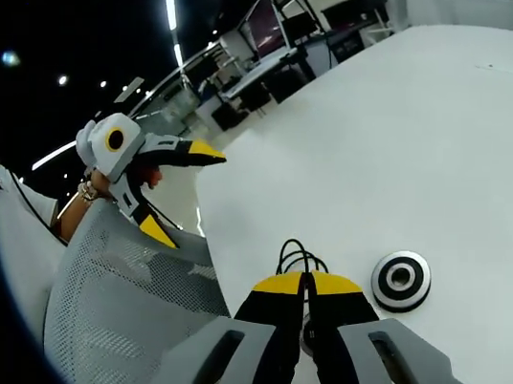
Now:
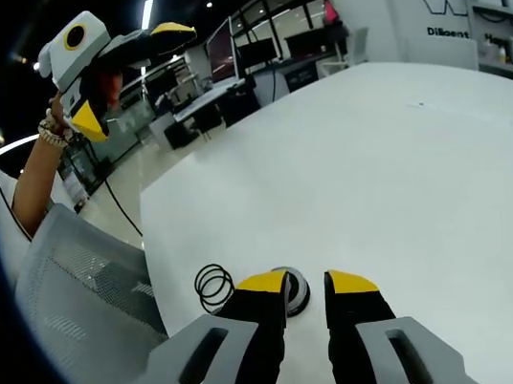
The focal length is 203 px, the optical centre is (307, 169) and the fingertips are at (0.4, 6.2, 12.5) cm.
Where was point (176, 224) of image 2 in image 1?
[240, 208]
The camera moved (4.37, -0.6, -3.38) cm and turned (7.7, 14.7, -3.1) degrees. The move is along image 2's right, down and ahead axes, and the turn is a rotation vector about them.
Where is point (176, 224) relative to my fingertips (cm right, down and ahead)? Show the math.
Same point in image 1: (240, 208)
Lens distortion: too large to triangulate
Depth ≈ 27.3 cm
Right of the camera ≈ -21.4 cm
Down from the camera ≈ 9.0 cm
Offset = (right, down, depth) − fingertips = (-21.4, 9.0, 27.3) − (0.4, 6.2, 12.5) = (-21.8, 2.8, 14.8) cm
If I closed now, would that point be between the fingertips? no
